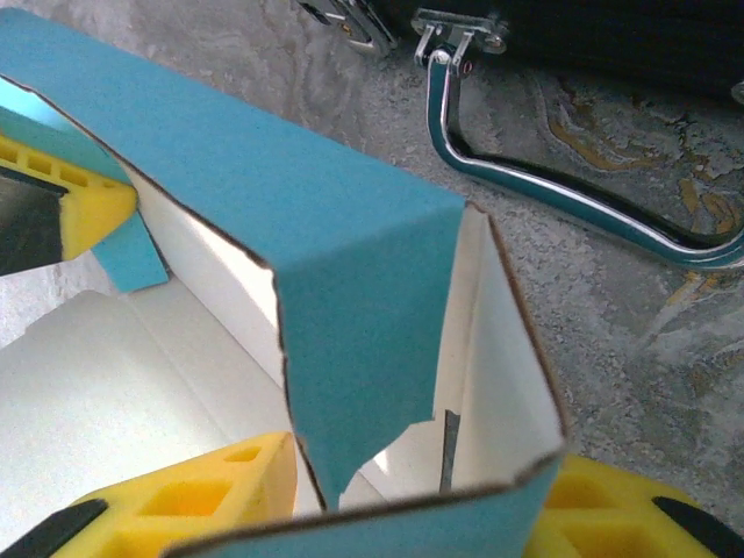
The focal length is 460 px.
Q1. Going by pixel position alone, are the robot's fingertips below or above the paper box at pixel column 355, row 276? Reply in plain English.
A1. The robot's fingertips appear below the paper box at pixel column 355, row 276 in the 2D image.

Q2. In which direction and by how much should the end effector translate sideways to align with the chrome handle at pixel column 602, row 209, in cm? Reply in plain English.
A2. Centering the tool tip on the chrome handle at pixel column 602, row 209 calls for a sideways translation of 6 centimetres right.

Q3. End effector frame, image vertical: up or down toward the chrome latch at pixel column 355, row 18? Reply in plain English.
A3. To aim directly at the chrome latch at pixel column 355, row 18, the end effector must shift, in its own camera frame, up.

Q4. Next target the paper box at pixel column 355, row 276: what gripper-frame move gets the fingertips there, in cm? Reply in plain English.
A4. To bring the fingertips to the paper box at pixel column 355, row 276, the gripper must move 0 centimetres left, 4 centimetres up and 0 centimetres back.

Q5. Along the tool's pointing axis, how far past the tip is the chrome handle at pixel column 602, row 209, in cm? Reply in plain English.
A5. Depth-wise, along the approach, the chrome handle at pixel column 602, row 209 lies in front of the fingers by 5 centimetres.

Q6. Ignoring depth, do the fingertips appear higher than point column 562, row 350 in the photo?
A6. No.

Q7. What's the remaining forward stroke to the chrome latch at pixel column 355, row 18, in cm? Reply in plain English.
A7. The gripper's remaining advance to be level with the chrome latch at pixel column 355, row 18 is 12 centimetres.

